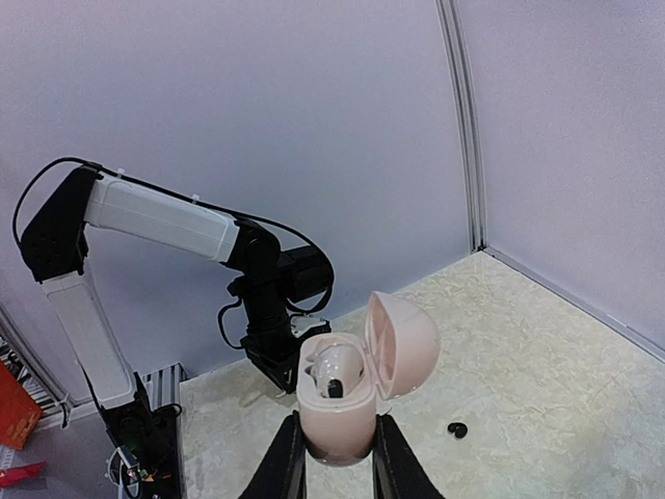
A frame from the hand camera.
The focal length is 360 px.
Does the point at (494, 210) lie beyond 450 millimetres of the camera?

Yes

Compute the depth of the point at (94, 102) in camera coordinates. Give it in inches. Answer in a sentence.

The distance between the lens and the point at (94, 102) is 17.3 inches.

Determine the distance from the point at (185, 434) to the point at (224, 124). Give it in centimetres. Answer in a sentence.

The distance from the point at (185, 434) to the point at (224, 124) is 51.3 centimetres.

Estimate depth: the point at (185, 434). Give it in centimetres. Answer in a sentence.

Measured from the camera, the point at (185, 434) is 49.5 centimetres away.

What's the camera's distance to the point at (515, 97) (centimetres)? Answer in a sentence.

From where the picture was taken, the point at (515, 97) is about 54.2 centimetres away.

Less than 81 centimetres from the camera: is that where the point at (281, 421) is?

Yes

